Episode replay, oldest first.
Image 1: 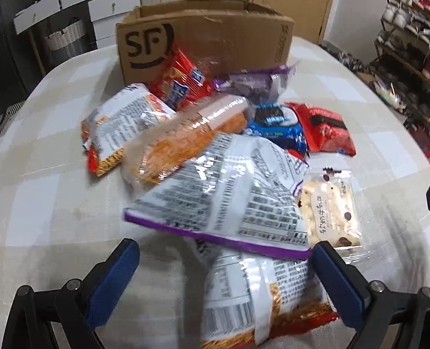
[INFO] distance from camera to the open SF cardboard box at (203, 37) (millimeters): 240
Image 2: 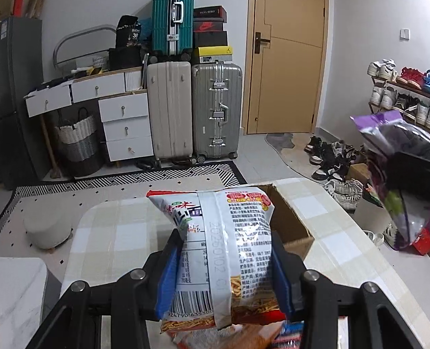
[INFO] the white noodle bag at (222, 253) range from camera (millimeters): 100
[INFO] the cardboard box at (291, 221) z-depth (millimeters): 348
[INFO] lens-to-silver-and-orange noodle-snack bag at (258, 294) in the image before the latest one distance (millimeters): 89
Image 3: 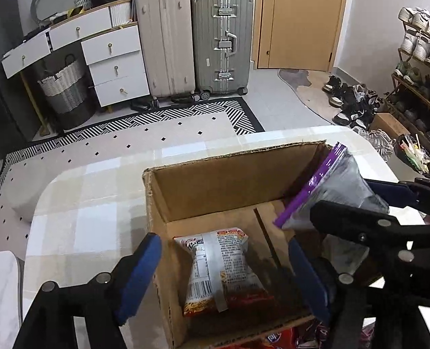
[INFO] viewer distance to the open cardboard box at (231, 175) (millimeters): 217
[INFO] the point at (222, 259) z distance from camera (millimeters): 183
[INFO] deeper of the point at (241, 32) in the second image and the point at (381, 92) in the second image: point at (241, 32) in the second image
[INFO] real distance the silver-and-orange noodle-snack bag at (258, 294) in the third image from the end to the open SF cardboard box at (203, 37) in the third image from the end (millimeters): 289
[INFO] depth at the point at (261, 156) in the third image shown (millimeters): 205
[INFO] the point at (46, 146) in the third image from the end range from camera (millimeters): 231
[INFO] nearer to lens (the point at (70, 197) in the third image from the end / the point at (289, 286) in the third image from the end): point at (289, 286) in the third image from the end
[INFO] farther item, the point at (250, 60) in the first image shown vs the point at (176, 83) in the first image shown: point at (250, 60) in the first image shown
